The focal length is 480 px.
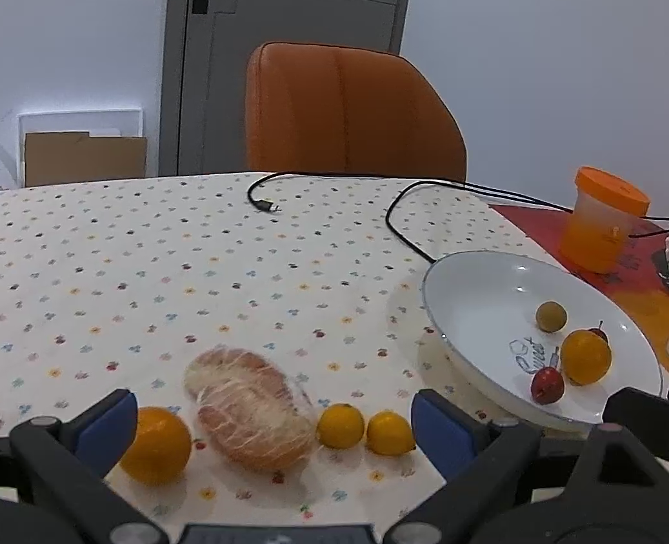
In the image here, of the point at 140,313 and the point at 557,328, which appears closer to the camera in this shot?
the point at 140,313

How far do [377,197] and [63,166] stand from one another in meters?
1.329

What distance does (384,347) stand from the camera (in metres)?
0.333

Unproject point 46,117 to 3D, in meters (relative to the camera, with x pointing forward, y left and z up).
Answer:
(1.372, 0.965, 0.540)

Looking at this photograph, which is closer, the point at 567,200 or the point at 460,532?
the point at 460,532

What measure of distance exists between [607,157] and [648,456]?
3.562ft

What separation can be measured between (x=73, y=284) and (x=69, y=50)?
141.5cm

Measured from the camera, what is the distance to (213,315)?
333 mm

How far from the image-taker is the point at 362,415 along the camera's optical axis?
0.254 meters

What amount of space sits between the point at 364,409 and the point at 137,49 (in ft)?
5.123

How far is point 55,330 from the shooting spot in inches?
11.19

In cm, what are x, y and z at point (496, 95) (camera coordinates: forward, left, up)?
(128.0, -47.9, 50.7)

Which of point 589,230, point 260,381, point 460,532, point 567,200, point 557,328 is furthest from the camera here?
point 567,200

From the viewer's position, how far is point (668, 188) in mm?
806

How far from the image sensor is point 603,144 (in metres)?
0.961

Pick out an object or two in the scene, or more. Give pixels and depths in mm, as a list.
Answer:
- peeled pomelo [251, 417]: 232 mm
- table [89, 271]: 348 mm
- white plate [476, 290]: 392 mm

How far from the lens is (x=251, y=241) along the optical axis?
429 millimetres

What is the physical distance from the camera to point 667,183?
2.652 ft
